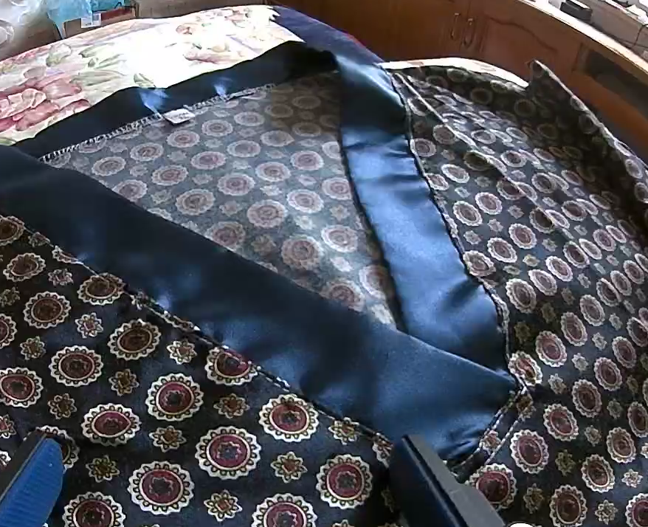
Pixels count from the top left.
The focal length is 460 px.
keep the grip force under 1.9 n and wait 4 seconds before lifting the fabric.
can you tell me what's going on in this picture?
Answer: a dark silky garment with round medallion prints and shiny blue trim is spread out on a floral bedspread, with wooden cabinets behind it and gripper tips at the bottom edge.
Checking: how far is the robe @ <606, 182> from the wooden cabinet @ <495, 20> (millimeters)? A rough figure will do. Return JSON.
Answer: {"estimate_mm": 1249}
Are the camera and the wooden cabinet @ <495, 20> more than 490 millimetres apart? Return JSON.
Answer: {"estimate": true}
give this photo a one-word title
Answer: robe
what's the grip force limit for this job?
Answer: under 1.9 n
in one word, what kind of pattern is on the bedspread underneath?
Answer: floral
